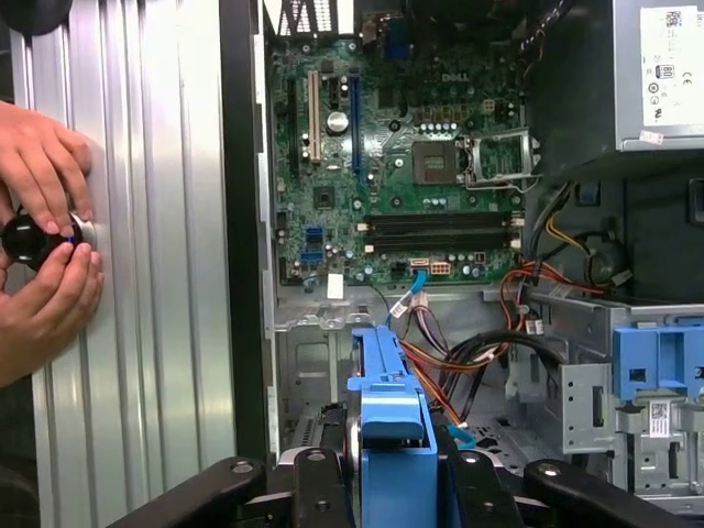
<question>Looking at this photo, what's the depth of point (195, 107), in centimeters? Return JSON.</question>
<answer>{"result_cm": 44.6}</answer>
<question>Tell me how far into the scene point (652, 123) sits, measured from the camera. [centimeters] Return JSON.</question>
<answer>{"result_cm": 28.6}</answer>
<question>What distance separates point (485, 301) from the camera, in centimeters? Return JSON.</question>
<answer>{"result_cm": 44.5}</answer>
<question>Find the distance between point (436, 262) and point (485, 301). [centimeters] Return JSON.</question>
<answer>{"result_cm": 7.0}</answer>
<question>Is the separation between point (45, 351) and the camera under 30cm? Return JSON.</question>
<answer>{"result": false}</answer>
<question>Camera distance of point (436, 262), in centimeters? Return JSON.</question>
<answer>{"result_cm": 42.7}</answer>
